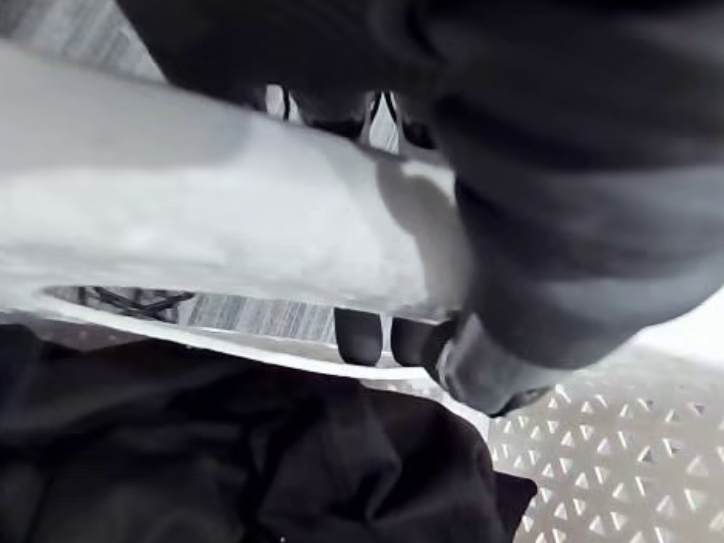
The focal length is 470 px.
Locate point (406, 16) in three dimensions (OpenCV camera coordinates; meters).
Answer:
(0.005, -0.026, 0.051)

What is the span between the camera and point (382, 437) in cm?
15.8

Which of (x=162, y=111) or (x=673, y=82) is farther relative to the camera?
(x=162, y=111)

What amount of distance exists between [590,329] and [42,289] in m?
0.112

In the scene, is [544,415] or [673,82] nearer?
[673,82]

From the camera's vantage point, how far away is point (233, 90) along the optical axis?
7.5 centimetres

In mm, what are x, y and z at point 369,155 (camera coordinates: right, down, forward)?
(1, -18, 75)

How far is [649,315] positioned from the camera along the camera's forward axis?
0.057m

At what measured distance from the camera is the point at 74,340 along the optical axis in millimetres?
150

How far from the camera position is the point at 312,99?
3.07 inches

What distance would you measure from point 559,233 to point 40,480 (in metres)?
0.143

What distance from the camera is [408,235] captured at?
2.89 inches

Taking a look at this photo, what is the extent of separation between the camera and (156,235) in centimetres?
6.8

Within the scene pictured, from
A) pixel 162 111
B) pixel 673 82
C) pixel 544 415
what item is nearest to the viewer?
pixel 673 82

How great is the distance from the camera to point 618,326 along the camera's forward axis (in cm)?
5.9

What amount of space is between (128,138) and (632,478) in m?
0.200

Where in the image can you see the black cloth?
(215,526)

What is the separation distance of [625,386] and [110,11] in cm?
82.7
